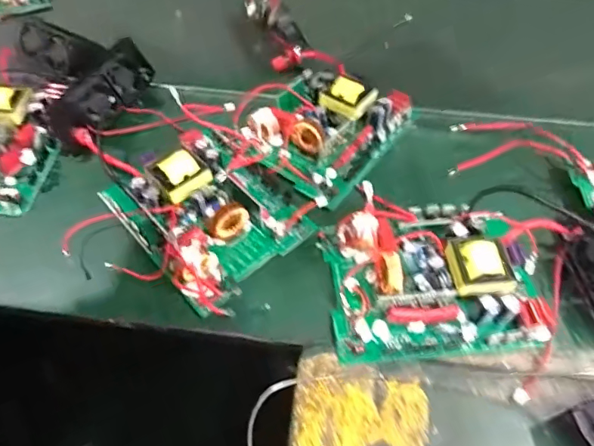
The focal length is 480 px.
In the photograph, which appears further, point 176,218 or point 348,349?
point 176,218

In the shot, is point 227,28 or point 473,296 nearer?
point 473,296

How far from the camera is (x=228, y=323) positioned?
1.254 ft

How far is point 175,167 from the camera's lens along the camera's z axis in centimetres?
43.0

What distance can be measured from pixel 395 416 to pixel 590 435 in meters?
0.125

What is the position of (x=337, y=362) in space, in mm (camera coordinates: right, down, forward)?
(30, 105, 358)

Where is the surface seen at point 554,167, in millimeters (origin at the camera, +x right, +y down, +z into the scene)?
(253, -55, 468)

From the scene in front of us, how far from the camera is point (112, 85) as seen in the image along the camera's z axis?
49.2 cm

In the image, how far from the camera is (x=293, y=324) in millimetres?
379

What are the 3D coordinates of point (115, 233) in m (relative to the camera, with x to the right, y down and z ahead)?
(-0.160, 0.010, 0.420)

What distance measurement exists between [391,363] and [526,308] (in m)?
0.116

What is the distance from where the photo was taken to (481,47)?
777 millimetres

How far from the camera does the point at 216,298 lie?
39.1cm

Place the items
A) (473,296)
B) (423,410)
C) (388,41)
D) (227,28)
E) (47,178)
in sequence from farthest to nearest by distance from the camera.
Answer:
1. (388,41)
2. (227,28)
3. (47,178)
4. (473,296)
5. (423,410)

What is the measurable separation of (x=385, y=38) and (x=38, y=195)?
57.4cm

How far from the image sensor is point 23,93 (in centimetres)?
48.9

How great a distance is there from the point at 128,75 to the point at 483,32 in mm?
570

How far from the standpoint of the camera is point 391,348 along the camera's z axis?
364 mm

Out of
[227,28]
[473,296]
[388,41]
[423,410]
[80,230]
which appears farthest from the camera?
[388,41]

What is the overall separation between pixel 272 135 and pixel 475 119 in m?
0.223

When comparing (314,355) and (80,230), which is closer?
(314,355)

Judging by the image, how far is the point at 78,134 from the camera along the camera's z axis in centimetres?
46.9
